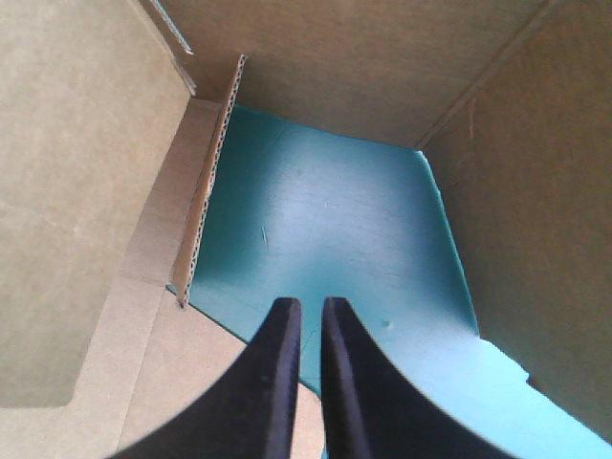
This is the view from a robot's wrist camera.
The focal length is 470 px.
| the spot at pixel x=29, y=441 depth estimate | 23.7 cm |
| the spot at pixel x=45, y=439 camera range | 23.7 cm |
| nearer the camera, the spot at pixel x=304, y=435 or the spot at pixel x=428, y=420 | The spot at pixel x=428, y=420 |
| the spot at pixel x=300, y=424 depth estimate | 22.7 cm |
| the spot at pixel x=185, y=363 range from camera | 24.0 cm |
